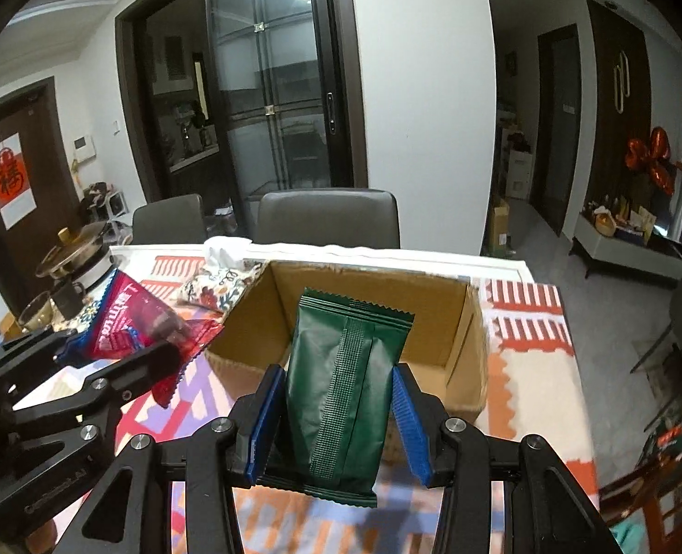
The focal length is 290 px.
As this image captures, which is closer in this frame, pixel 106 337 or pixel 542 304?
pixel 106 337

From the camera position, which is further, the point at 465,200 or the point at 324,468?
the point at 465,200

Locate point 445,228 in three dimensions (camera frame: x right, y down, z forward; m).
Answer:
(0.532, -0.252, 1.374)

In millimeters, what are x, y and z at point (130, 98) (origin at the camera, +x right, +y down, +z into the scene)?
(-1408, -1242, 1242)

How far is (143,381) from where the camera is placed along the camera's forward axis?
0.310 ft

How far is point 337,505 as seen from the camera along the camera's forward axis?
0.23 meters

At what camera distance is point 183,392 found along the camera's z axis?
35.6 centimetres

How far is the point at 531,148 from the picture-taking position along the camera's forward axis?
2.59m

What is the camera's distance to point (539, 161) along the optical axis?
2.47 m

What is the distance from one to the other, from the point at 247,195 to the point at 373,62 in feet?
3.53

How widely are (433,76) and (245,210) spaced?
52.54 inches

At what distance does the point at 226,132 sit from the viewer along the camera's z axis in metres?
1.43

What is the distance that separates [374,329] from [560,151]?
315.3 cm

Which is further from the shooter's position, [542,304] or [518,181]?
[518,181]

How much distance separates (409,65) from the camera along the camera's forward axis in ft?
3.13

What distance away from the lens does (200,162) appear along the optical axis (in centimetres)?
214.0

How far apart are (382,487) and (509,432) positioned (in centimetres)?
16.9

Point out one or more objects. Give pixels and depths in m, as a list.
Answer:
- dark green snack packet (343,382): 0.110 m
- cardboard box (463,318): 0.285 m
- red hawthorn snack packet (135,327): 0.121 m
